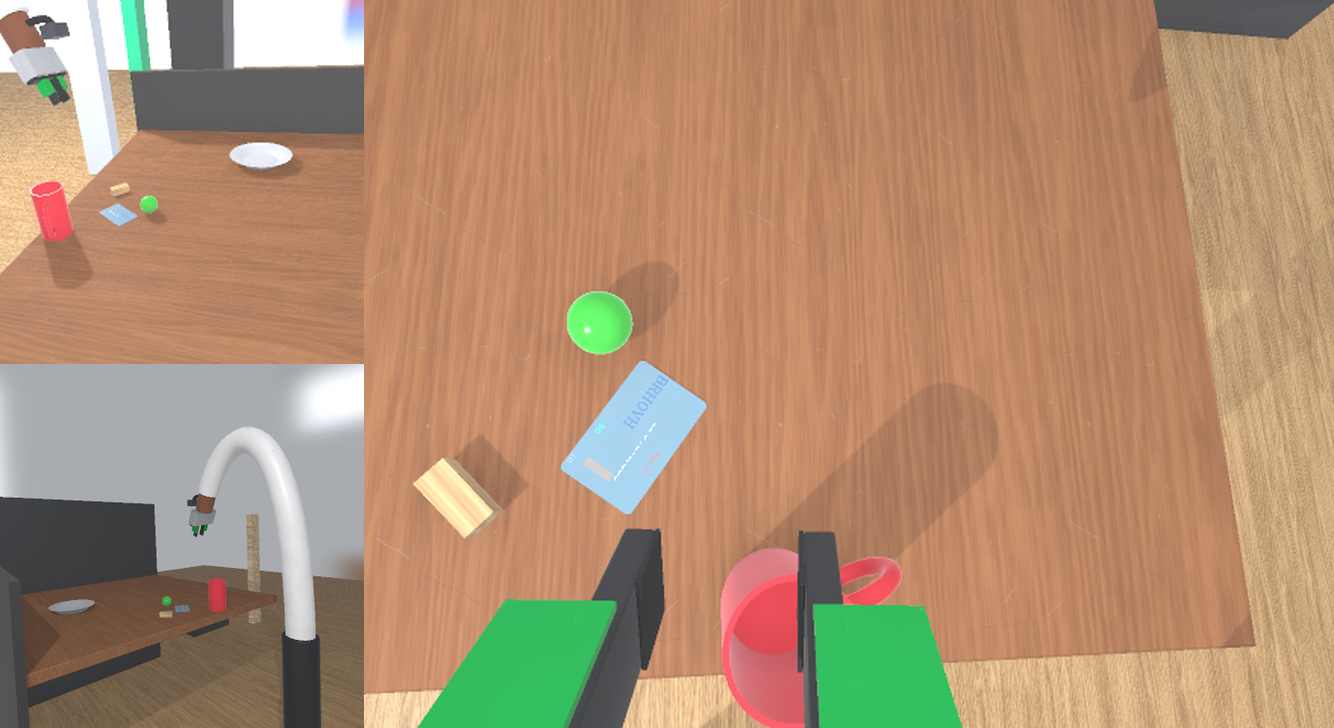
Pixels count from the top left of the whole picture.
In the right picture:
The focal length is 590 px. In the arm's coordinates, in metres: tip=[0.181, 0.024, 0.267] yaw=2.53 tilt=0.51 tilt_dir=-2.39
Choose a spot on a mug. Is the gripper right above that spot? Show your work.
Mug: at (775, 629)
Going straight down, the gripper lands at: (721, 506)
Gap right in the image ≈ 0.037 m
Gap up in the image ≈ -0.073 m
Image right, in the arm's axes = (cos(yaw), sin(yaw)) = (cos(2.53), sin(2.53)) = (-0.819, 0.574)
Image up, in the arm's axes = (-sin(yaw), cos(yaw)) = (-0.574, -0.819)
Move = gap right × image right + gap up × image up = 0.037 × (-0.819, 0.574) + (-0.073) × (-0.574, -0.819) = (0.012, 0.081) m
Goal = tip + move = (0.181, 0.024) + (0.012, 0.081) = (0.193, 0.105) m
Distance to move = √(0.012² + 0.081²) = 0.082 m
Lined up (within 0.02 m)? 0.082 ≥ 0.02, so no
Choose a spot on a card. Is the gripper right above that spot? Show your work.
Card: at (634, 437)
Going straight down, the gripper lands at: (721, 506)
Gap right in the image ≈ -0.057 m
Gap up in the image ≈ 0.043 m
Image right, in the arm's axes = (cos(yaw), sin(yaw)) = (cos(2.53), sin(2.53)) = (-0.819, 0.574)
Image up, in the arm's axes = (-sin(yaw), cos(yaw)) = (-0.574, -0.819)
Move = gap right × image right + gap up × image up = -0.057 × (-0.819, 0.574) + 0.043 × (-0.574, -0.819) = (0.022, -0.068) m
Goal = tip + move = (0.181, 0.024) + (0.022, -0.068) = (0.203, -0.044) m
Distance to move = √(0.022² + (-0.068)²) = 0.071 m
Lined up (within 0.02 m)? 0.071 ≥ 0.02, so no
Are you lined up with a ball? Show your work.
Ball: at (599, 321)
Going straight down, the gripper lands at: (721, 506)
Gap right in the image ≈ -0.076 m
Gap up in the image ≈ 0.109 m
Image right, in the arm's axes = (cos(yaw), sin(yaw)) = (cos(2.53), sin(2.53)) = (-0.819, 0.574)
Image up, in the arm's axes = (-sin(yaw), cos(yaw)) = (-0.574, -0.819)
Move = gap right × image right + gap up × image up = -0.076 × (-0.819, 0.574) + 0.109 × (-0.574, -0.819) = (0.000, -0.133) m
Goal = tip + move = (0.181, 0.024) + (0.000, -0.133) = (0.181, -0.109) m
Distance to move = √(0.000² + (-0.133)²) = 0.133 m
Lined up (within 0.02 m)? 0.133 ≥ 0.02, so no
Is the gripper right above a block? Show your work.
Block: at (458, 498)
Going straight down, the gripper lands at: (721, 506)
Gap right in the image ≈ -0.153 m
Gap up in the image ≈ 0.004 m
Image right, in the arm's axes = (cos(yaw), sin(yaw)) = (cos(2.53), sin(2.53)) = (-0.819, 0.574)
Image up, in the arm's axes = (-sin(yaw), cos(yaw)) = (-0.574, -0.819)
Move = gap right × image right + gap up × image up = -0.153 × (-0.819, 0.574) + 0.004 × (-0.574, -0.819) = (0.123, -0.091) m
Goal = tip + move = (0.181, 0.024) + (0.123, -0.091) = (0.304, -0.067) m
Distance to move = √(0.123² + (-0.091)²) = 0.153 m
Lined up (within 0.02 m)? 0.153 ≥ 0.02, so no
